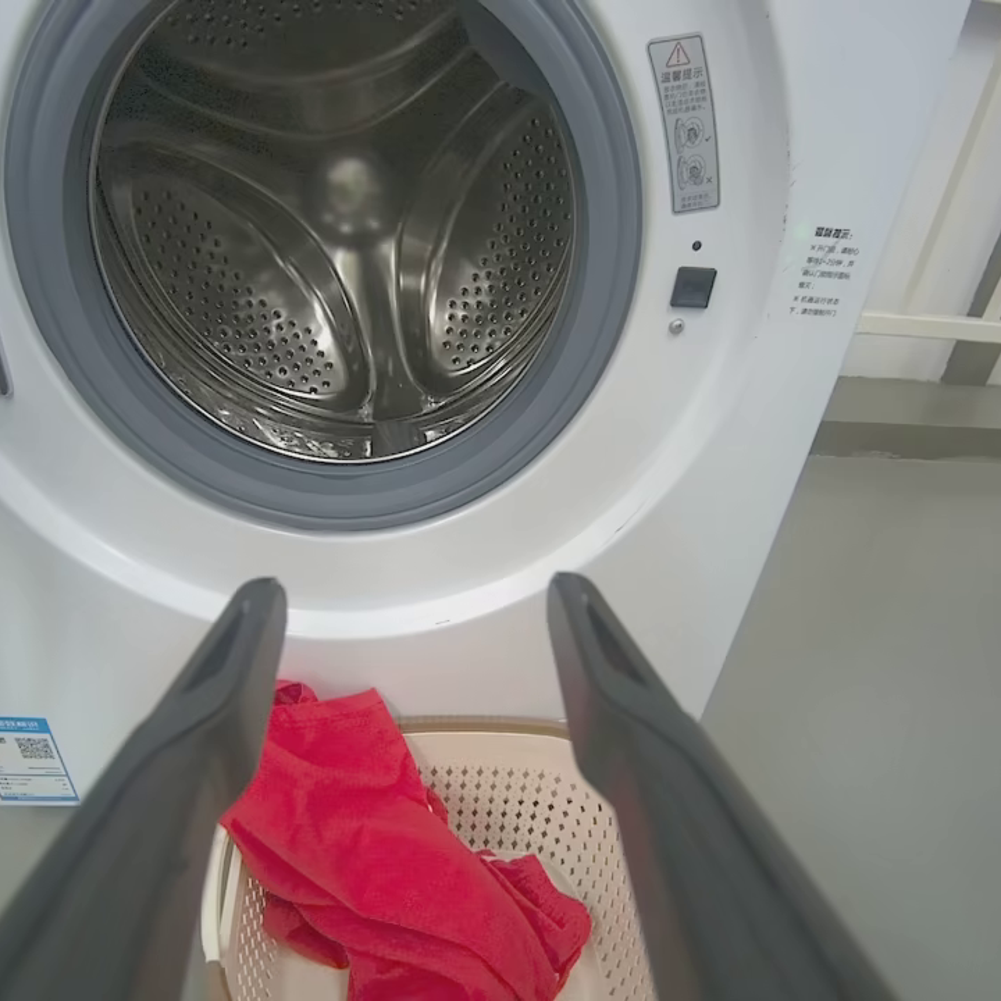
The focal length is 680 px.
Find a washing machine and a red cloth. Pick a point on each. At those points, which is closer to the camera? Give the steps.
Washing machine: pixel (84, 310), depth ≈ 36.8 cm
Red cloth: pixel (448, 922), depth ≈ 40.5 cm
Depths: 36.8 < 40.5
Answer: washing machine
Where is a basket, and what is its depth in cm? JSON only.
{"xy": [503, 776], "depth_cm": 51.9}
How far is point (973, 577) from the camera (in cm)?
94.7
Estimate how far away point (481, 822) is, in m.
0.54
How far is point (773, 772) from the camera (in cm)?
64.1
